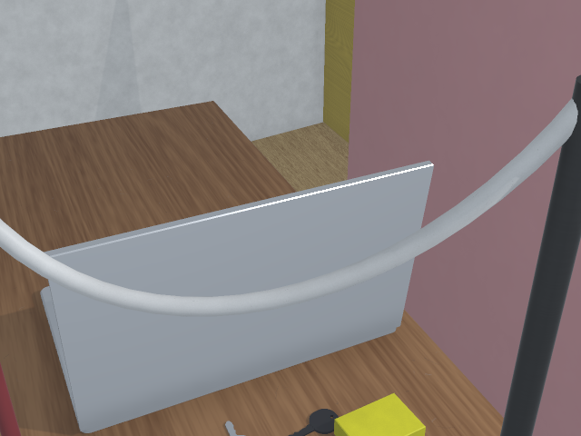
depth to the key @ x=319, y=422 = 69 centimeters
extra camera distance the surface at x=316, y=140 compared to the surface at x=367, y=163 = 177 centimeters
the surface at x=272, y=316/the surface at x=228, y=136 farther from lens = the surface at x=228, y=136
line length the laptop @ x=225, y=261 to the key @ x=319, y=422 = 19 centimeters
Euclidean the surface at x=26, y=360–the surface at x=579, y=94 = 63 centimeters
the laptop @ x=225, y=261 depth estimate = 62 centimeters
camera depth of the surface at x=26, y=360 = 77 centimeters
straight-line distance the surface at x=316, y=140 to the surface at x=152, y=331 = 267 centimeters
